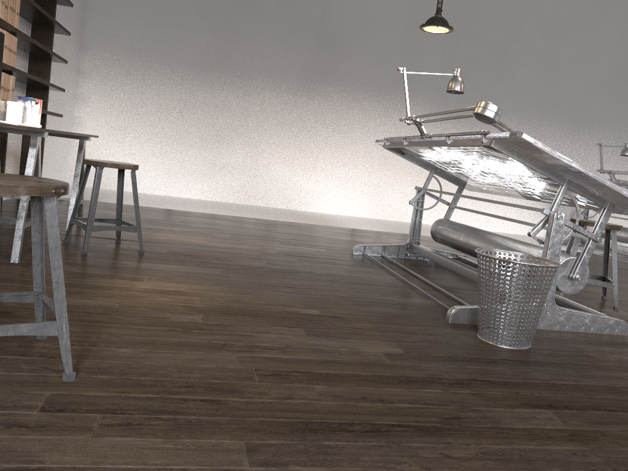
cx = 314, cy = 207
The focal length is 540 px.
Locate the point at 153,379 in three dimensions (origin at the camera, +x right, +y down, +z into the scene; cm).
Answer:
(-45, 49, 153)

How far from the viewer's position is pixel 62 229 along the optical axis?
12.1 ft

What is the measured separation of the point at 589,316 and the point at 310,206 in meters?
5.07

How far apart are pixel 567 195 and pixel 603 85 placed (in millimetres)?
6225

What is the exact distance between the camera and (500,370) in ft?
6.50

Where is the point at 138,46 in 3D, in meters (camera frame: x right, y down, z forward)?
(-2.22, -2.03, 6.89)

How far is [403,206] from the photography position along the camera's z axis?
779 centimetres

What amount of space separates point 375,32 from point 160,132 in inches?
126

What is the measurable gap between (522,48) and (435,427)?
297 inches

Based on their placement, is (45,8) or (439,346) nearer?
(439,346)

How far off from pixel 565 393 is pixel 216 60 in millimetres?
6214

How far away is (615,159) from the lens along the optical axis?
330 inches

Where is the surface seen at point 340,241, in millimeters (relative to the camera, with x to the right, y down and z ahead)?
(239, 307, 4875)

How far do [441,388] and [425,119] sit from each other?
6370 millimetres

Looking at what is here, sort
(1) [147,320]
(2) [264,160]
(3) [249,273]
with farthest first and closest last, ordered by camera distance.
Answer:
(2) [264,160] → (3) [249,273] → (1) [147,320]

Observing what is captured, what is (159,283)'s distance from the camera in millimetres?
2590

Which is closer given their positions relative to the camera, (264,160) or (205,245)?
(205,245)

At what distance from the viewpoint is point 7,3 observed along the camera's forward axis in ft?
12.1

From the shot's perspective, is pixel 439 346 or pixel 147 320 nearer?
pixel 147 320

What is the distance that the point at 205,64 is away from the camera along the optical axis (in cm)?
706

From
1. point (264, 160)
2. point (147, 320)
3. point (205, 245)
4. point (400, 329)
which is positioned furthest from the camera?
point (264, 160)

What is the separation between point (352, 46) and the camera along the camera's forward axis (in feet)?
24.3

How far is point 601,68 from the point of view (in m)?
8.18
